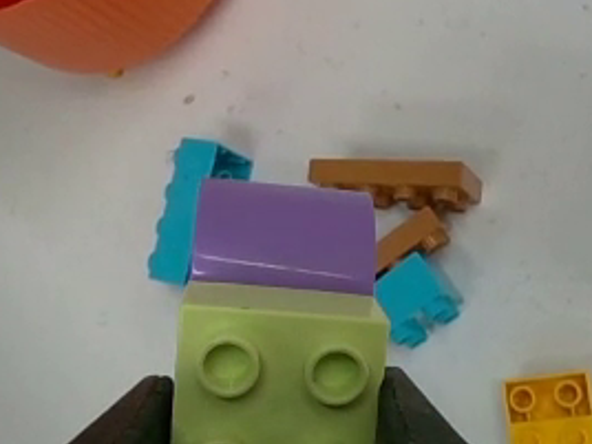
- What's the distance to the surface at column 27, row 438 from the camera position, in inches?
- 16.8in or so.
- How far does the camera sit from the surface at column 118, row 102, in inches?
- 17.5in or so.
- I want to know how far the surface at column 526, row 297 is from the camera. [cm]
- Roughly 33.6cm.
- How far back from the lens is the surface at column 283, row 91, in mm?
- Roughly 403mm.
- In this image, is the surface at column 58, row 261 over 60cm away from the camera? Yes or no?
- no
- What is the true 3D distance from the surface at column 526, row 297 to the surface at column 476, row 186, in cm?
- Around 4.7cm, point to point.
